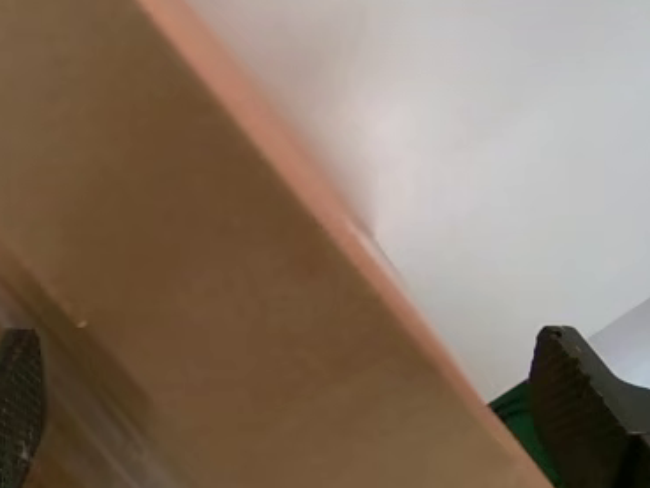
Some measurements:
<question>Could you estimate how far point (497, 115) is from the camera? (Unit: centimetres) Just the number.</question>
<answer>42.5</answer>
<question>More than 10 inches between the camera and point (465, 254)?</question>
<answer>Yes</answer>
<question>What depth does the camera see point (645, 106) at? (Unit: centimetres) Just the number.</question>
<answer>44.0</answer>
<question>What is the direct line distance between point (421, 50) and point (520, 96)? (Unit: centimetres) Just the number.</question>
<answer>6.0</answer>
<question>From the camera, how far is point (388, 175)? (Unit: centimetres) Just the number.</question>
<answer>42.7</answer>
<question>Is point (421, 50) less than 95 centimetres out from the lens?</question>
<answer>Yes</answer>
